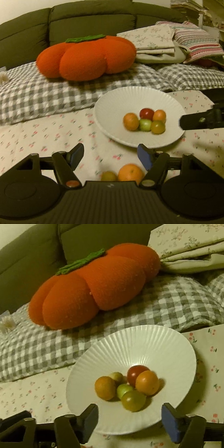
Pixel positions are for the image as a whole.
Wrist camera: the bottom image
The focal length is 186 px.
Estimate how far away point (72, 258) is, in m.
0.775
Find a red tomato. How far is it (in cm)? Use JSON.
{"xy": [137, 372], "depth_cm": 28.3}
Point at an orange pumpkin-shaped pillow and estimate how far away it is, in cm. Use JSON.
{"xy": [93, 291], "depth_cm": 34.6}
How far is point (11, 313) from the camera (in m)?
0.917
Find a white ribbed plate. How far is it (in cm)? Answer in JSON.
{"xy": [142, 345], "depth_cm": 34.0}
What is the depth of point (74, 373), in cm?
32.7
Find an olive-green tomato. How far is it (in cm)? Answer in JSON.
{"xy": [134, 400], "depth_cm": 24.2}
